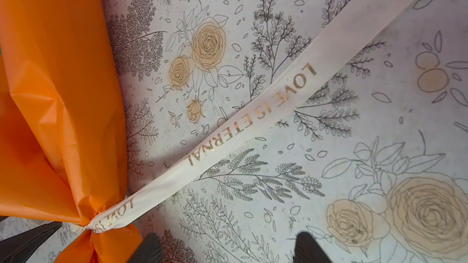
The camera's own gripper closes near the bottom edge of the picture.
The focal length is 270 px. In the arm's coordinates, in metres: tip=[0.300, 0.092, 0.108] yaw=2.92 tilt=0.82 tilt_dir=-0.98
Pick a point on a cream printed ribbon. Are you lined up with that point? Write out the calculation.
Cream printed ribbon: pixel (284, 96)
Where the gripper would land, going straight down: (318, 188)
Offset right in the image ≈ -0.021 m
Offset up in the image ≈ 0.057 m
Image right, in the arm's axes = (cos(yaw), sin(yaw)) = (cos(2.92), sin(2.92)) = (-0.976, 0.220)
Image up, in the arm's axes = (-sin(yaw), cos(yaw)) = (-0.220, -0.976)
Move = offset right × image right + offset up × image up = -0.021 × (-0.976, 0.220) + 0.057 × (-0.220, -0.976) = (0.008, -0.060) m
Goal = tip + move = (0.300, 0.092) + (0.008, -0.060) = (0.308, 0.032) m
Length of the move = √(0.008² + (-0.060)²) = 0.061 m
Lined up (within 0.02 m)? 0.061 ≥ 0.02, so no
